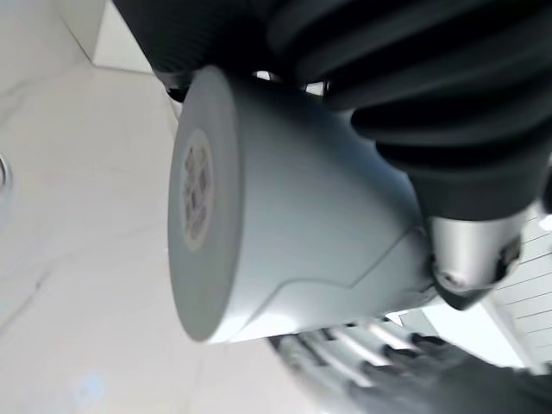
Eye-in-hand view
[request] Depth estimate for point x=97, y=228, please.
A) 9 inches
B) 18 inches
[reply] B
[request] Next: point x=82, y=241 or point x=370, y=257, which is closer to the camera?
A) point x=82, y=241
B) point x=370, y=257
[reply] B
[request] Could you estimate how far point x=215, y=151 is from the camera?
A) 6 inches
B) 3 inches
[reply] B
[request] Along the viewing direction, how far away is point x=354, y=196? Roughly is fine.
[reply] 3 inches
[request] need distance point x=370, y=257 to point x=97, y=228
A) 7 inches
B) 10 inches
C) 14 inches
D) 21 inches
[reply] D
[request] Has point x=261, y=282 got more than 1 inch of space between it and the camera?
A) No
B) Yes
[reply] B
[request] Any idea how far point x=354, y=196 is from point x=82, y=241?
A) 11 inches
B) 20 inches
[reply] B
